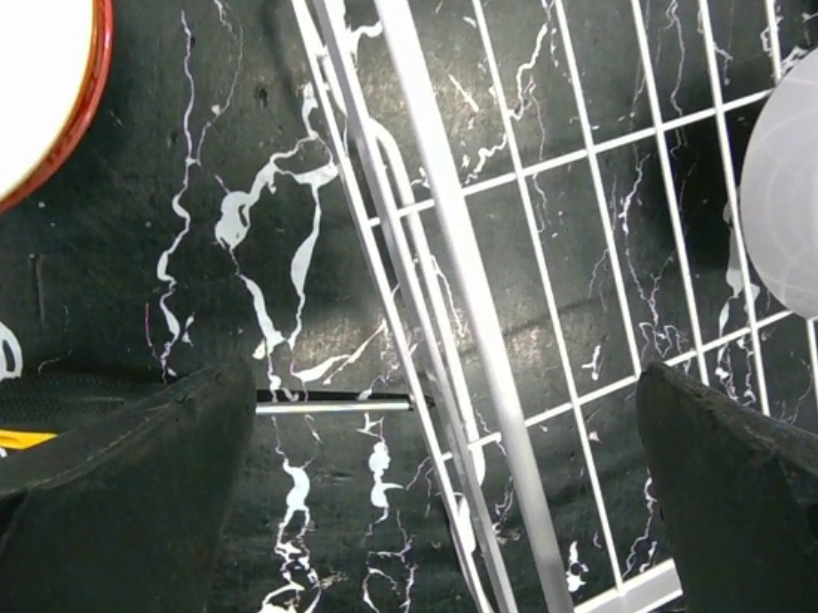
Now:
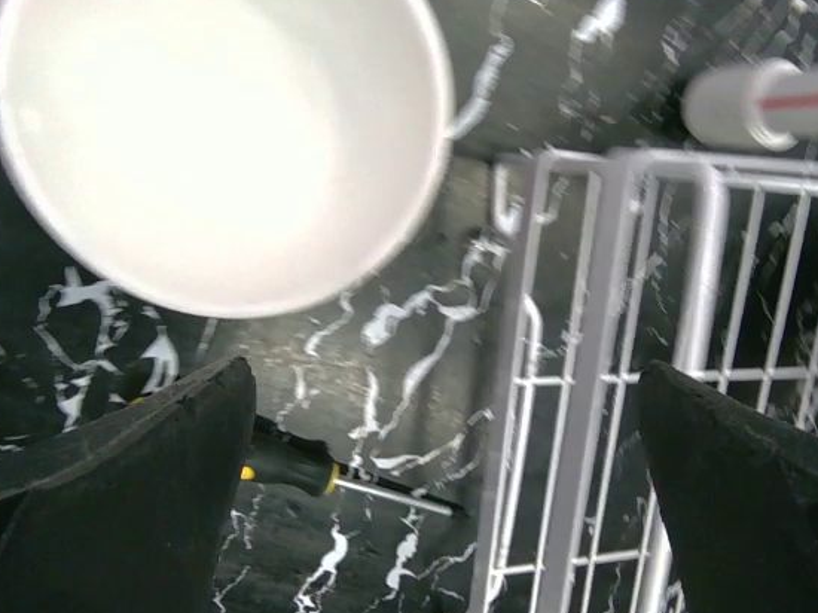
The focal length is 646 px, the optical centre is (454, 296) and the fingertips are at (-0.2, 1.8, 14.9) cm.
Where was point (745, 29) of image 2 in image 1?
out of view
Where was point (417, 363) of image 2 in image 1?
[295, 250]
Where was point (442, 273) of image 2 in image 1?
[280, 135]
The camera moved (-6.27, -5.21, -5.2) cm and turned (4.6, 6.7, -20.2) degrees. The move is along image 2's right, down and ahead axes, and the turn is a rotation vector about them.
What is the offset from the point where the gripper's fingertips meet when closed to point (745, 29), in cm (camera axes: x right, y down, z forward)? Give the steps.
In image 1: out of view, so can't triangulate
Estimated depth ≈ 29.9 cm
Right of the camera ≈ 13.7 cm
Down from the camera ≈ -12.5 cm
Offset = (right, down, depth) - fingertips = (13.7, -12.5, 29.9) - (-0.2, 1.8, 14.9) = (13.9, -14.3, 15.0) cm
Is that point where the fingertips would close? no
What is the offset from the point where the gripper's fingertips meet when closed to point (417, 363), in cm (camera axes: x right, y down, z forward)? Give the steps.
In image 1: (295, 250)
Lens distortion: small
With the camera's turn undone = (295, 250) rotated by (-4.6, -6.7, 20.2) degrees = (233, 233)
Parallax in x = 233 - 417 = -184 px
Pixels from centre = 233 - 454 = -221 px
Depth = (focal length * move right - pixels from centre * move ahead) / parallax = (646 * (-6.27) - (-221) * (-5.2)) / (-184) = (-4050.42 - 1149.2) / (-184) = -5199.62 / (-184) = 28.3 cm
Right of the camera = (x - centre x) * depth / focal length = (417 - 454) * 28.3 / 646 = -1.6 cm
Down from the camera = (y - centre y) * depth / focal length = (363 - 296) * 28.3 / 646 = 2.9 cm
Offset = (right, down, depth) - fingertips = (-1.6, 2.9, 28.3) - (-0.2, 1.8, 14.9) = (-1.4, 1.1, 13.4) cm
Is that point where the fingertips would close? no
